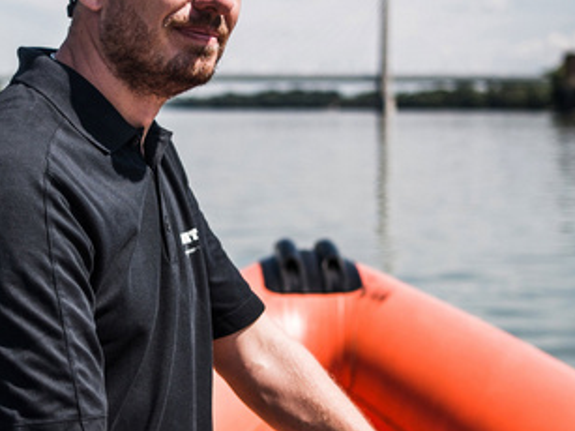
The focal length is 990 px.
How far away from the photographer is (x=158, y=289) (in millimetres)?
1035

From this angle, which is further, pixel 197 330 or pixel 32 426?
pixel 197 330

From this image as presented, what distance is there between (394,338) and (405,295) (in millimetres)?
216

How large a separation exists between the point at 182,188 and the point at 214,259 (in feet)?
0.38

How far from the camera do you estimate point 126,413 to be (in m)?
1.01

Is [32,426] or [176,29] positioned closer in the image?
[32,426]

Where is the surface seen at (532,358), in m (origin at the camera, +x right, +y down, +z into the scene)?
(0.59, 0.35, 2.53)

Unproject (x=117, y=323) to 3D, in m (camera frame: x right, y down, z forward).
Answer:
(-0.17, 0.11, 0.97)

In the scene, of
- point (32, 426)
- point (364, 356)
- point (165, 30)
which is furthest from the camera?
point (364, 356)

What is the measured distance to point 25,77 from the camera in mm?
999

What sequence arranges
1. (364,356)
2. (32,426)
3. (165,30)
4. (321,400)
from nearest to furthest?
(32,426) → (165,30) → (321,400) → (364,356)

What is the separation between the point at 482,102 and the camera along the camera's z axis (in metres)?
66.7

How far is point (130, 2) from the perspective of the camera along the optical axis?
101cm

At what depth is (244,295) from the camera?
133cm

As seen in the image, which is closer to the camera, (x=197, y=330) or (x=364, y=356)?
(x=197, y=330)

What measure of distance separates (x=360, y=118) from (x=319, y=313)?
63.0m

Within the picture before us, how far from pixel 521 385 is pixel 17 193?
1.76m

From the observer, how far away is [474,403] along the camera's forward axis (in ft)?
7.94

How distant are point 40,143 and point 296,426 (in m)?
0.62

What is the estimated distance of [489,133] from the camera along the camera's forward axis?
3893 cm

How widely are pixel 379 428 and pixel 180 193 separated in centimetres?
166

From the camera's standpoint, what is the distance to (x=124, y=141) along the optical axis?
40.4 inches

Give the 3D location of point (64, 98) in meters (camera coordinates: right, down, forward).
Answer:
(-0.23, -0.12, 0.99)
